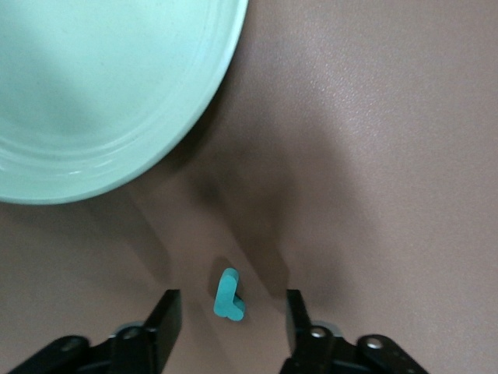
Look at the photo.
(1) State whether the pale mint-green plate seen at (x=101, y=93) appears left or right of the gripper.
Solution: Left
(2) The pale mint-green plate seen at (x=101, y=93) is how far from the camera? Round it.
Solution: 6 inches
(3) I want to point straight at the pale mint-green plate seen at (x=101, y=93). In my camera view, up or down?
Solution: Up
